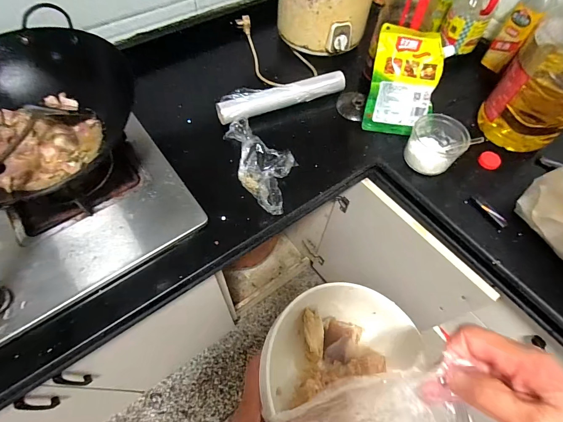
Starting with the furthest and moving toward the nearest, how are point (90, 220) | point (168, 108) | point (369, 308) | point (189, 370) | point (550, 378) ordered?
point (189, 370), point (168, 108), point (90, 220), point (369, 308), point (550, 378)

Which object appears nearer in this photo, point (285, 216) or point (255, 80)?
point (285, 216)

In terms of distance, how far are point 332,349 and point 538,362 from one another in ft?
0.646

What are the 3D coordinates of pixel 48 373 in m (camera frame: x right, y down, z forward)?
(-0.345, 0.240, 0.473)

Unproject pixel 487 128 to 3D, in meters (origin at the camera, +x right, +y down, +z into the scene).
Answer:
(0.456, -0.182, 0.708)

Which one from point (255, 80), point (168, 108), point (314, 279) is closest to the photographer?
point (168, 108)

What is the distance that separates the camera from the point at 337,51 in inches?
30.64

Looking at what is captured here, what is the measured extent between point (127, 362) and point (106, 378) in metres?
0.072

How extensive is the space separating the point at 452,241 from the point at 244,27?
72.8 centimetres

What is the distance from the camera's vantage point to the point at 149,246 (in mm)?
534

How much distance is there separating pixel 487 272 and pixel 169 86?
30.23 inches

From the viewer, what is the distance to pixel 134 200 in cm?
58.3

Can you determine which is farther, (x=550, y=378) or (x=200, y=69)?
(x=200, y=69)

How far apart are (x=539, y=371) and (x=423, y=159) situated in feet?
1.535

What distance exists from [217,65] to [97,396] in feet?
3.689

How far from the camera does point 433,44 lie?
63.7 centimetres

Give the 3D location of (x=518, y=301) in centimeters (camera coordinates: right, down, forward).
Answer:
(42.3, 16.3, 57.1)

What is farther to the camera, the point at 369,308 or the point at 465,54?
the point at 465,54

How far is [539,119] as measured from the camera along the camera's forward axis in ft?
2.141

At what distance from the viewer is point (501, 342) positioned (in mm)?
235

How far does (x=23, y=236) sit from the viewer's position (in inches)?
21.17

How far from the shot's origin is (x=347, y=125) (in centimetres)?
71.8

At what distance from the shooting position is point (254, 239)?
0.581m
